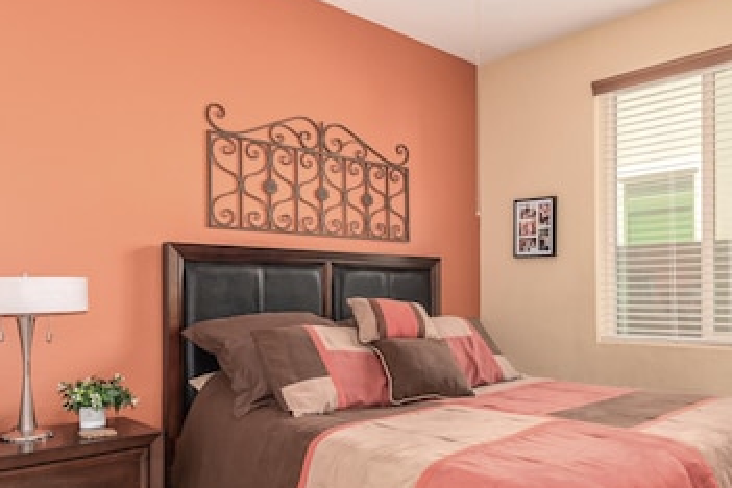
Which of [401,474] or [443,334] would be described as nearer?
[401,474]

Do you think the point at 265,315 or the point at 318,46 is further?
the point at 318,46

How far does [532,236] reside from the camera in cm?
392

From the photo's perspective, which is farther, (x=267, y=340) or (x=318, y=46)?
(x=318, y=46)

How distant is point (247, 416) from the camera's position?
2.47m

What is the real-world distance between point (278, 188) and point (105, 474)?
1.62 meters

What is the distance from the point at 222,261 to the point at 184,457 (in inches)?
35.5

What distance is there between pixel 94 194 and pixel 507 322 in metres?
2.49

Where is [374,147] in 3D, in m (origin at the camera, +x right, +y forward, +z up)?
(0.08, 3.83, 0.57)

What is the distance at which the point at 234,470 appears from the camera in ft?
7.71

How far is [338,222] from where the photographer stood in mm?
3627

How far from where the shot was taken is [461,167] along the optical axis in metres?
4.29

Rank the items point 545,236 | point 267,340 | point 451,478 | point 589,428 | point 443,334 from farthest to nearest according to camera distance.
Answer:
point 545,236
point 443,334
point 267,340
point 589,428
point 451,478

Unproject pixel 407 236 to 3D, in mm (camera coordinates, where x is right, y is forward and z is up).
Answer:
(285, 3931, 39)

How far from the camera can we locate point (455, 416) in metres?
2.23

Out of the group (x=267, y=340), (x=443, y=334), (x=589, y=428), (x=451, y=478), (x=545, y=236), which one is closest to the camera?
(x=451, y=478)

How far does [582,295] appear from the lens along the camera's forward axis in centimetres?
362

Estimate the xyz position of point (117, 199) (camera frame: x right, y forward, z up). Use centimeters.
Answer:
(-103, 295, 18)

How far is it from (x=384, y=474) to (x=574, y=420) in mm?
763

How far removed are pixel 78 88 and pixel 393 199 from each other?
1.70 meters

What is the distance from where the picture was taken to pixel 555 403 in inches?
94.8

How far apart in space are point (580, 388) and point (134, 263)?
2.08m

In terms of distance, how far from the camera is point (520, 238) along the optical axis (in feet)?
13.1
